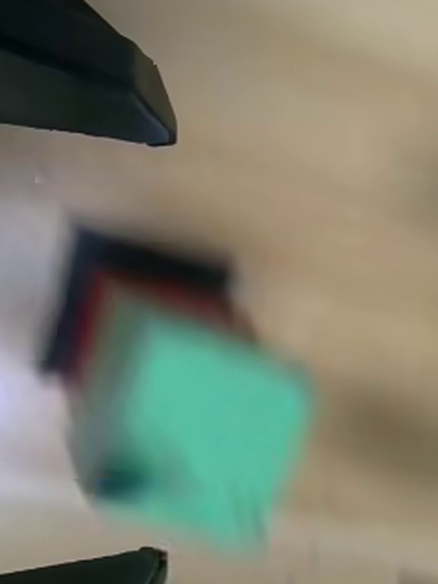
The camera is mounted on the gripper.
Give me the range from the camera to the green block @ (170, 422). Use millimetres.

The depth is 145 millimetres.

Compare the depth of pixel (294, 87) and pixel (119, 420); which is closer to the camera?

Looks like pixel (119, 420).

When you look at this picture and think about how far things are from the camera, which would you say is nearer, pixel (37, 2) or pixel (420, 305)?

The closer one is pixel (37, 2).

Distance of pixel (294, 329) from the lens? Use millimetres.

Somewhere near 236 millimetres.

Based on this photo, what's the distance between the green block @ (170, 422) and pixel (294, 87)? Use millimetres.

About 121 millimetres.

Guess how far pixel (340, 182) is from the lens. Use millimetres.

I'd estimate 233 millimetres.

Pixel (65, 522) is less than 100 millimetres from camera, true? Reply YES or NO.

NO

